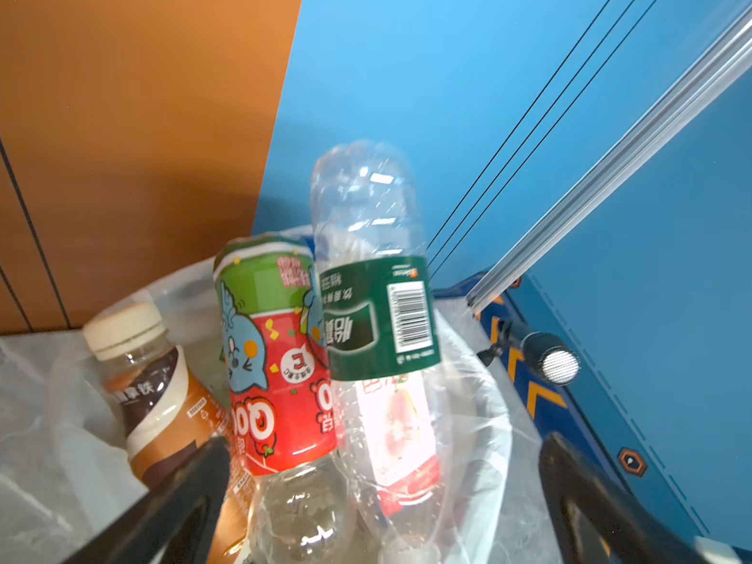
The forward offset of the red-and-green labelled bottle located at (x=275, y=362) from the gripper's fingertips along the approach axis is 77 mm.
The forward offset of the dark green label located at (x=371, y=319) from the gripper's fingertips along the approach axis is 71 mm.
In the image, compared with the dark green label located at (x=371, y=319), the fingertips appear lower.
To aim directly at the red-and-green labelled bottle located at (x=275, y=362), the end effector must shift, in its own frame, down.
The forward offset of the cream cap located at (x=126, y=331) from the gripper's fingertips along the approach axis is 80 mm.
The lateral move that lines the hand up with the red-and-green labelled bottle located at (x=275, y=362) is 59 mm to the left.
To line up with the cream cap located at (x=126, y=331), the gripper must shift left.
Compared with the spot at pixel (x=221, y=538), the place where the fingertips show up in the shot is higher.
